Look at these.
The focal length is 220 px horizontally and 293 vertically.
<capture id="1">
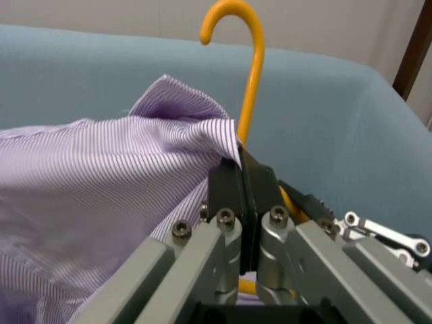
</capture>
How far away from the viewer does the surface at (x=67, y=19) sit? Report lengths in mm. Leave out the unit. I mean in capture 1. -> 525
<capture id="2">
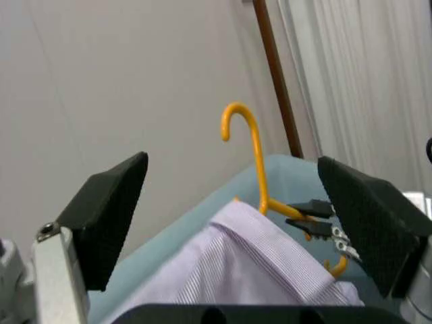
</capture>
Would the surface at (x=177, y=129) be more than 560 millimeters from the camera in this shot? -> Yes
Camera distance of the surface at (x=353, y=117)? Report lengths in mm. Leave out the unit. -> 1116
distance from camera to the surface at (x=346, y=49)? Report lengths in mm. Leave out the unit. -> 1028
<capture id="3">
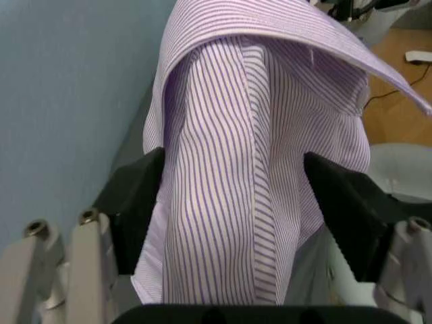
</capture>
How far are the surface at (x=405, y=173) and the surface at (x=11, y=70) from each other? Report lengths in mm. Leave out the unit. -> 1002
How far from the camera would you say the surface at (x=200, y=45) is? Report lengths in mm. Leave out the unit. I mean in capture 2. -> 809
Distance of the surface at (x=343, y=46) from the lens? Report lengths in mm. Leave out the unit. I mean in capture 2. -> 1032
